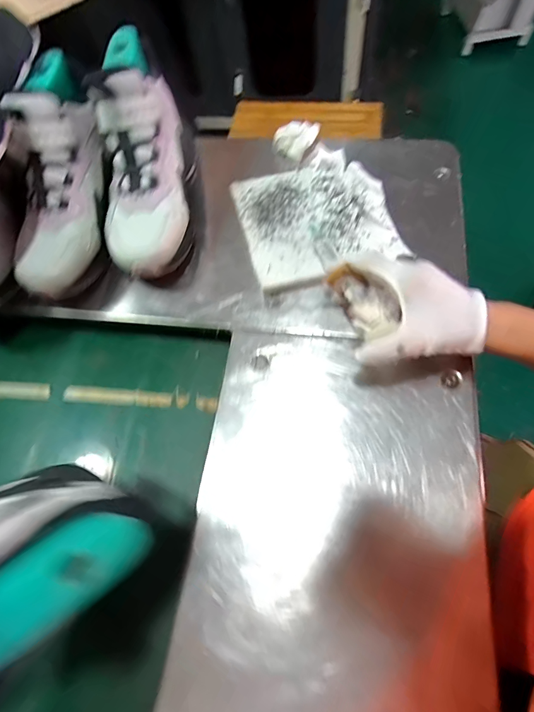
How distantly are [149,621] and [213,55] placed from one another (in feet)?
5.134

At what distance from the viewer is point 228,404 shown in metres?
0.369

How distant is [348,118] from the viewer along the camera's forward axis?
0.915m

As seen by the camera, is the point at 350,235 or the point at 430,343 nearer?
the point at 430,343

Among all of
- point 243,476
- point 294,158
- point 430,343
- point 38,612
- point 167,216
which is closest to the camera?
point 38,612

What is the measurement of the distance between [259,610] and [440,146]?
1.760 feet

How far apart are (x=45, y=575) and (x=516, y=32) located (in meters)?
2.543

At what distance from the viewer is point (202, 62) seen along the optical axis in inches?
50.72

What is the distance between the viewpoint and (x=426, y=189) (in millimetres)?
454

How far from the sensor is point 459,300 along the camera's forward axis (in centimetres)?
32.3

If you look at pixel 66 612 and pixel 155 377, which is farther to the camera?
pixel 155 377

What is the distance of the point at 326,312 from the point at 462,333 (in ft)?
0.437

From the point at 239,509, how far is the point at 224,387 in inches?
4.41

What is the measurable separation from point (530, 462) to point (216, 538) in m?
0.387

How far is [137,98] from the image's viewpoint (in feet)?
1.207

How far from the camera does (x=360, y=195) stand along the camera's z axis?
0.435m

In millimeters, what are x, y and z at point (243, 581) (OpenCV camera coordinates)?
(-19, 179, 303)

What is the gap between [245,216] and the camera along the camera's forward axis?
441 millimetres

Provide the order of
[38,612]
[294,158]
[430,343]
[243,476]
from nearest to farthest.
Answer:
[38,612] < [430,343] < [243,476] < [294,158]

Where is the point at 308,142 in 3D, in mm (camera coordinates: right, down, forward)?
(53, -272, 487)

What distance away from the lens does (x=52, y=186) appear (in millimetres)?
393

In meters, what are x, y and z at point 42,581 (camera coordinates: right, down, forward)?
(-0.107, 0.107, 0.182)
